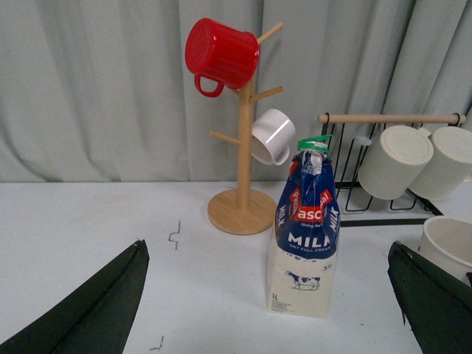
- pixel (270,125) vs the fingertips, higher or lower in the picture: higher
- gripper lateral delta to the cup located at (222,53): 24mm left
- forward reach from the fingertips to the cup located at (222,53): 296mm
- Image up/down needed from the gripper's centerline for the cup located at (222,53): up
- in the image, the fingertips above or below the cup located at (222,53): below
